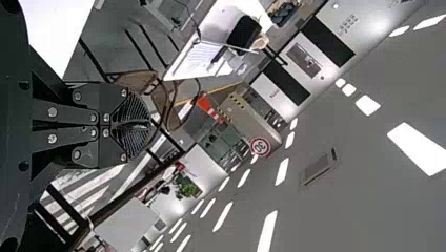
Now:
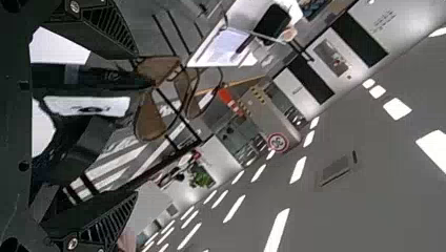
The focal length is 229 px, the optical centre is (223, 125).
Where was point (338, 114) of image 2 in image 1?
[315, 114]
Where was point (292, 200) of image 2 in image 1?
[280, 201]
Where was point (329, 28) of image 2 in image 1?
[300, 32]
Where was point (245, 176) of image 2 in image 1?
[231, 183]
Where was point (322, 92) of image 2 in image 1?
[298, 94]
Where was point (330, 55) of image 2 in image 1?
[303, 57]
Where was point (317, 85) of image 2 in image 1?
[292, 87]
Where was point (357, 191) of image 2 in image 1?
[338, 187]
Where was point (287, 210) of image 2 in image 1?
[275, 212]
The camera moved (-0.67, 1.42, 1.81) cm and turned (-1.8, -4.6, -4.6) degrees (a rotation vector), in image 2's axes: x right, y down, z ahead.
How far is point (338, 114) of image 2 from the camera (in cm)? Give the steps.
Same point in image 1: (315, 114)
Lens distortion: small
Corrected for the turn = (315, 114) rotated by (1.8, 4.6, 4.6) degrees = (338, 115)
Shift in y = 115 − 114 = 1 px, too small to triangulate
Estimated depth ≈ 734.7 cm
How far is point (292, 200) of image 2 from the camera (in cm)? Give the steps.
Same point in image 1: (280, 201)
Lens distortion: small
Corrected for the turn = (280, 201) rotated by (1.8, 4.6, 4.6) degrees = (293, 200)
Shift in x = 293 − 292 = 1 px, too small to triangulate
Estimated depth ≈ 422.9 cm
